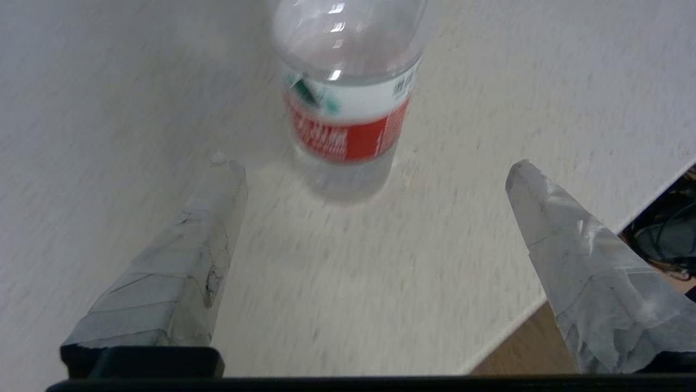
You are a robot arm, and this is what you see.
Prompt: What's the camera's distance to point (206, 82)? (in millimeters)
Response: Around 276 mm.

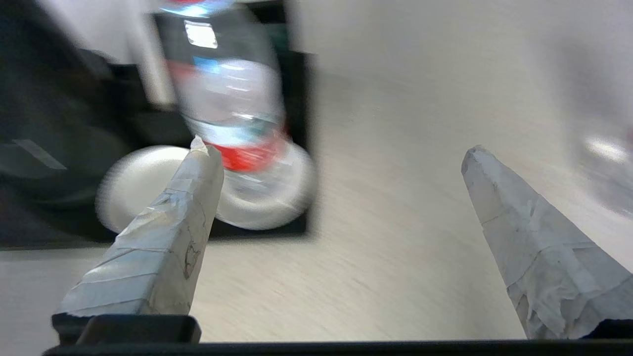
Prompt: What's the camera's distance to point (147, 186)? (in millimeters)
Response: Around 315 mm.

